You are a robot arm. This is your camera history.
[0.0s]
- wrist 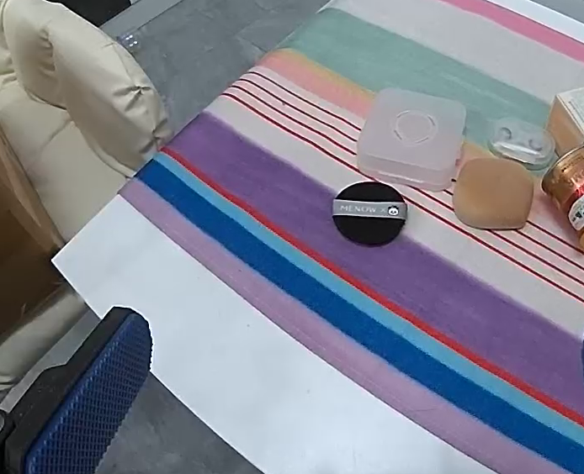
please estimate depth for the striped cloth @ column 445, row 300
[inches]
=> 13.9 inches
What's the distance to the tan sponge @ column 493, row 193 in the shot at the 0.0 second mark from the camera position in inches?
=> 14.6 inches
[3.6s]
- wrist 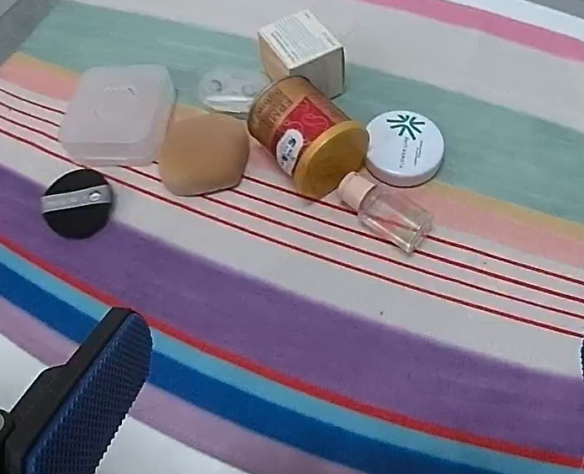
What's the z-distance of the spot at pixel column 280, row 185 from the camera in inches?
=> 13.8 inches
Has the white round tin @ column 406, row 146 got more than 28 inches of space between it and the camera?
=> No
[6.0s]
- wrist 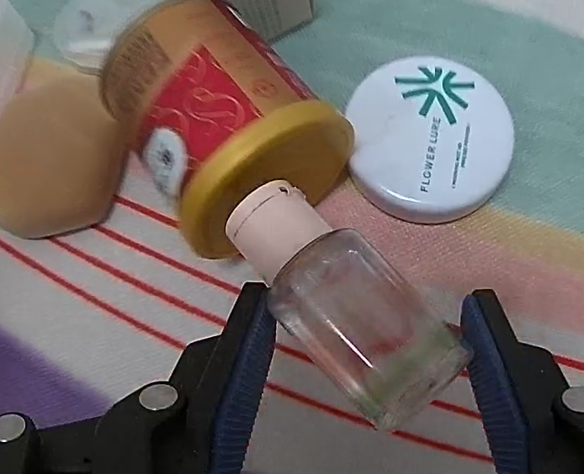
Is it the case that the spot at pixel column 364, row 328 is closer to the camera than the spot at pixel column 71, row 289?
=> Yes
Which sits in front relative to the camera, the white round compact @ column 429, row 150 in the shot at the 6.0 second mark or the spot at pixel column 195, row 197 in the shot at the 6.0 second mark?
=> The spot at pixel column 195, row 197 in the shot at the 6.0 second mark
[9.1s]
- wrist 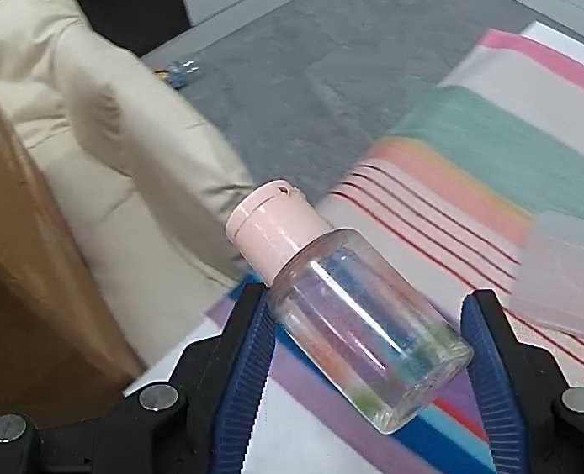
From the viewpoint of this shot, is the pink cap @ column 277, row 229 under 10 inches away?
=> Yes
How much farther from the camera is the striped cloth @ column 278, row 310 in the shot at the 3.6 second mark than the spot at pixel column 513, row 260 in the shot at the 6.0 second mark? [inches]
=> 6.1 inches
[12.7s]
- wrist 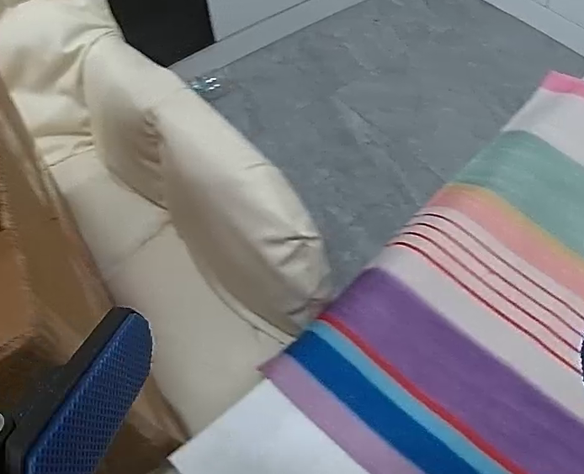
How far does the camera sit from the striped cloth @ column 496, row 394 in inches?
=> 11.8 inches
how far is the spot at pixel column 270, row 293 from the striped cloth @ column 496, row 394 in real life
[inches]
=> 6.5 inches
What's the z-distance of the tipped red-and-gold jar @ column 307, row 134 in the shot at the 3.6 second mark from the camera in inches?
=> 12.0 inches
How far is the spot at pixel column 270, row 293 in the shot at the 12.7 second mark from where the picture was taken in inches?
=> 14.2 inches
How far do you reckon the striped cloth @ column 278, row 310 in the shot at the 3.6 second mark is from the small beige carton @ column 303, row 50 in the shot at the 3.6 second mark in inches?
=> 6.8 inches
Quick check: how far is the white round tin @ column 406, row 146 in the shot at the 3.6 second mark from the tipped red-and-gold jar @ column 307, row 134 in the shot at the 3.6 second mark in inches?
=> 3.0 inches
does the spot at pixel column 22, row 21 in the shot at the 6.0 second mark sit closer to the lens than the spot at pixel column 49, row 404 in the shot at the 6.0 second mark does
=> No
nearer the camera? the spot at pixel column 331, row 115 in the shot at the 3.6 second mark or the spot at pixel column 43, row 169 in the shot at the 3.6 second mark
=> The spot at pixel column 331, row 115 in the shot at the 3.6 second mark
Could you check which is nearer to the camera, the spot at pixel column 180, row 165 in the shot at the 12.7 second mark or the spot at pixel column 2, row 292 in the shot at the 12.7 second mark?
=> The spot at pixel column 180, row 165 in the shot at the 12.7 second mark
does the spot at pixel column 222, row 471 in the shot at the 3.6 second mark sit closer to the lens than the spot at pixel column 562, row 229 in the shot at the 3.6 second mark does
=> Yes
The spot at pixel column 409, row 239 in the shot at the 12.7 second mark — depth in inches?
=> 14.8 inches
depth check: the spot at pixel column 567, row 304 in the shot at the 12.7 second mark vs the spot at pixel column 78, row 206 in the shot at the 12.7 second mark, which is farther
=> The spot at pixel column 78, row 206 in the shot at the 12.7 second mark
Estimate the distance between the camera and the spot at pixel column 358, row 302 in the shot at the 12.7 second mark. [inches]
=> 13.8 inches
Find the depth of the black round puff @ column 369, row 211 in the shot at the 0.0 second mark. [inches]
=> 14.9 inches
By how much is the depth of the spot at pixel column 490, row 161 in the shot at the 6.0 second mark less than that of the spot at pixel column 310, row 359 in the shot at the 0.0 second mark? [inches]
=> 7.7 inches
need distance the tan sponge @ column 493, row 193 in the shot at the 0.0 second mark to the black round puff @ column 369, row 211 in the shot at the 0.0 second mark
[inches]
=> 3.8 inches
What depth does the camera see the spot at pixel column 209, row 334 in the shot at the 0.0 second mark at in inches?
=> 14.4 inches
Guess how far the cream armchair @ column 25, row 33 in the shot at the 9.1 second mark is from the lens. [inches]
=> 19.3 inches
